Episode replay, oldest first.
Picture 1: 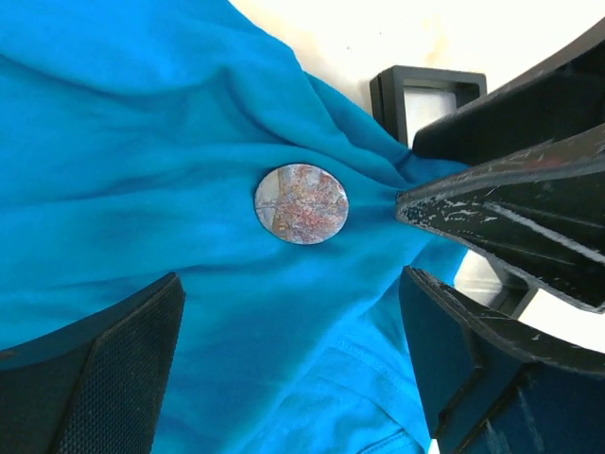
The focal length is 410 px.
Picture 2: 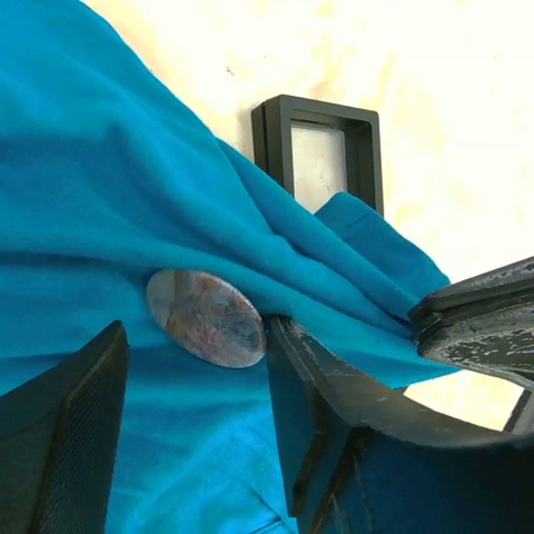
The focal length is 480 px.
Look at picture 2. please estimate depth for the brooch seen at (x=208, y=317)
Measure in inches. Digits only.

5.7

